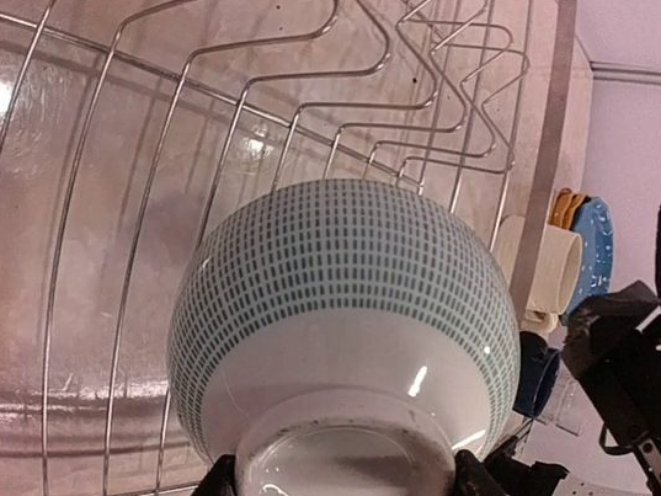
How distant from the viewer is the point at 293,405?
8.0 centimetres

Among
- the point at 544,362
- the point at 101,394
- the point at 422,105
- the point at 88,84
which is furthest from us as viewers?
the point at 544,362

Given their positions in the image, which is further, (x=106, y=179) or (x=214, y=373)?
(x=106, y=179)

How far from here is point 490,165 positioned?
0.410m

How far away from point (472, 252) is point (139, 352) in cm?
16.4

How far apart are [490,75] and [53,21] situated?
1.221 feet

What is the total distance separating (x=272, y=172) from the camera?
0.757 ft

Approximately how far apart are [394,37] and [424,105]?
54 mm

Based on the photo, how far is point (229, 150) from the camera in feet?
0.686

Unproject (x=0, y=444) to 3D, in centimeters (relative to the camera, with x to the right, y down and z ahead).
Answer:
(-15.3, 8.9, 14.5)

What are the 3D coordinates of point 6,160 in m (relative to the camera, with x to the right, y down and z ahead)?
(-0.127, -0.035, 0.136)

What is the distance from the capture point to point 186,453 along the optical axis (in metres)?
0.223

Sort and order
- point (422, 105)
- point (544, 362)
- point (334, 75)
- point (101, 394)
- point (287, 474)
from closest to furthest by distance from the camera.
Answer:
point (287, 474), point (101, 394), point (334, 75), point (422, 105), point (544, 362)

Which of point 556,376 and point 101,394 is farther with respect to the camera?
point 556,376

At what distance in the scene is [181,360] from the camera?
0.341 feet

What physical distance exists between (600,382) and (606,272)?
0.514m

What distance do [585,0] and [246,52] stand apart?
608mm

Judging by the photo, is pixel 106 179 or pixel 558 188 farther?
pixel 558 188

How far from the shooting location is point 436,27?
0.308 metres

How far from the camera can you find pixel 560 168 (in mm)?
590

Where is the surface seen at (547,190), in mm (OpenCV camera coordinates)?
(128, -35, 235)

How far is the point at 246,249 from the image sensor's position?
0.100 m

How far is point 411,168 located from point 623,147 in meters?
0.662
